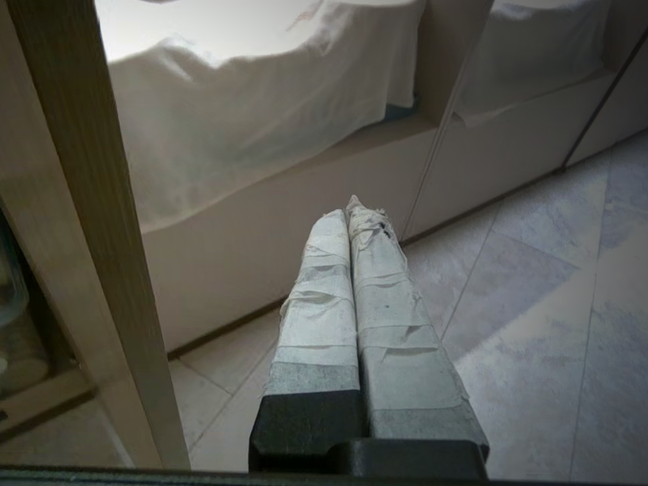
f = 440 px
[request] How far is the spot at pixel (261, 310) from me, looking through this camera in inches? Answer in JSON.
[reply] {"result_in": 41.1}
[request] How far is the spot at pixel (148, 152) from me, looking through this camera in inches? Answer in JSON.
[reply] {"result_in": 25.0}
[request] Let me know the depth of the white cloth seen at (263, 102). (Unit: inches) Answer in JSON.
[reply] {"result_in": 28.5}
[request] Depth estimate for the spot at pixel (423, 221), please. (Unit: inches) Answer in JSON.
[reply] {"result_in": 48.5}
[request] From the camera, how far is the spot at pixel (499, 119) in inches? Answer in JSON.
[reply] {"result_in": 43.6}
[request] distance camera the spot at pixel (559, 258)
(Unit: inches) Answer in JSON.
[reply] {"result_in": 51.3}
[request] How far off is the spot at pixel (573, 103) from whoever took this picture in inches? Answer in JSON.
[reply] {"result_in": 51.8}
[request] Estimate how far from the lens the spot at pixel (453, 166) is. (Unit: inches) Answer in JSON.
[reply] {"result_in": 44.4}
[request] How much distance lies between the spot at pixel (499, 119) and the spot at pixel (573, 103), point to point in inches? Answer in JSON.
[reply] {"result_in": 15.3}
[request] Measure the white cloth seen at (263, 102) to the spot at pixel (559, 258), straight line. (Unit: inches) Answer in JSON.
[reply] {"result_in": 40.6}
